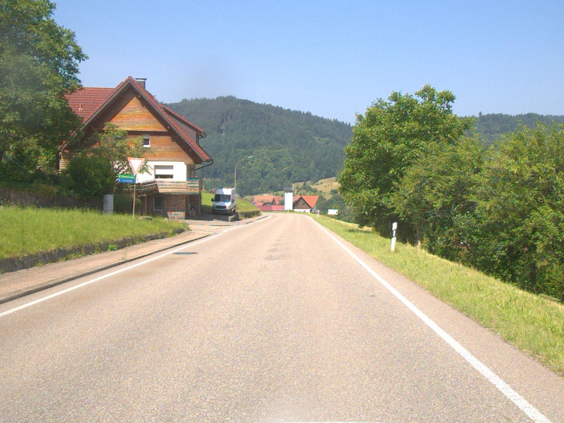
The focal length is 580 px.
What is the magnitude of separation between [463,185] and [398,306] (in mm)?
17441

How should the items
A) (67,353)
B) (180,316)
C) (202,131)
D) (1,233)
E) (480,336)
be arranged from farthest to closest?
(202,131), (1,233), (180,316), (480,336), (67,353)

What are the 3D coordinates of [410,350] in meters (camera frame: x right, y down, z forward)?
(1.39, 1.43, 6.23)

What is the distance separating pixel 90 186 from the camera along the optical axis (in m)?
35.5

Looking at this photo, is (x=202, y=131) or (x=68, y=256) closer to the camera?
(x=68, y=256)

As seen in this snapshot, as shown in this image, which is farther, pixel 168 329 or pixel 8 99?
pixel 8 99

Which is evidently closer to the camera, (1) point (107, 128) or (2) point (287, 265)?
(2) point (287, 265)

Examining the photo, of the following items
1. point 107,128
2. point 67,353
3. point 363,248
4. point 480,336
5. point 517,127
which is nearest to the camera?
point 67,353

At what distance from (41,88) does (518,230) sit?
75.8ft

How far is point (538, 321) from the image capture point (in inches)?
292

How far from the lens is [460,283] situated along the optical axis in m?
10.9

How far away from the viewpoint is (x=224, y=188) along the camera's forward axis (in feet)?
206

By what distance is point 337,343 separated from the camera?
6532 millimetres

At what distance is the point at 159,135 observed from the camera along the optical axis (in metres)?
52.2

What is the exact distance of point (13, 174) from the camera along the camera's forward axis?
31.6 meters

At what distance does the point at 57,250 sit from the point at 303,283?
7201 mm

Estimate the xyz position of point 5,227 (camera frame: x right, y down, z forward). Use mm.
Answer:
(-6888, 378, 14910)

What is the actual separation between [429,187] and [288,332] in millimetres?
18920

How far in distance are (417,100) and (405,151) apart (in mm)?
3077

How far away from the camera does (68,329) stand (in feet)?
24.1

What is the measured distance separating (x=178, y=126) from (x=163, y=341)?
47.1 m

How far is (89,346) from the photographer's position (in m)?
6.36

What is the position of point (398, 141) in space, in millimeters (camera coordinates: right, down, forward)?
(6406, -3679, 31922)
